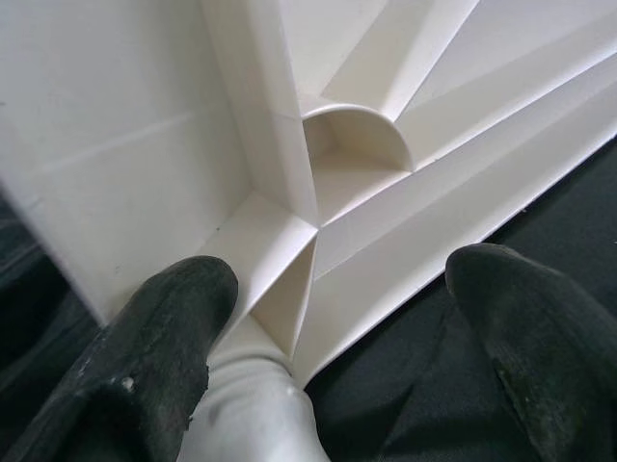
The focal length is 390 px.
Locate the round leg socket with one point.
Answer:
[352,155]

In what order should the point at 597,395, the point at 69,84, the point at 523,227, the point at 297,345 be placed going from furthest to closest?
1. the point at 523,227
2. the point at 297,345
3. the point at 69,84
4. the point at 597,395

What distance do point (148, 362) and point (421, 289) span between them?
11.4cm

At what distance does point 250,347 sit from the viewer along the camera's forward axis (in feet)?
0.341

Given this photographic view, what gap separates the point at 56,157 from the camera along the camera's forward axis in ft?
0.270

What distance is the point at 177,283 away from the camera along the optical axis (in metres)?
0.075

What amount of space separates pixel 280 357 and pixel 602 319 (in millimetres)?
75

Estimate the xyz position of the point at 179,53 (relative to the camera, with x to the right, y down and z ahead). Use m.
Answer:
(-0.031, -0.041, 0.092)

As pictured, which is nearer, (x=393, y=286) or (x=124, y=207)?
(x=124, y=207)

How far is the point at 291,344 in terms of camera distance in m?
0.113

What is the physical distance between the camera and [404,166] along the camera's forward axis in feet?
0.385

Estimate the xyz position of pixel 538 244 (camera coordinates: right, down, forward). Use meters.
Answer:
(0.099, 0.008, 0.166)

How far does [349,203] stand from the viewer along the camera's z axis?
11.4 cm

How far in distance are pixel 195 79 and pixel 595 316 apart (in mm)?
97

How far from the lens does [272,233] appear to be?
10.9cm

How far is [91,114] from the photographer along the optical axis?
0.083 meters

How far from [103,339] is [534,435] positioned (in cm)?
7.8
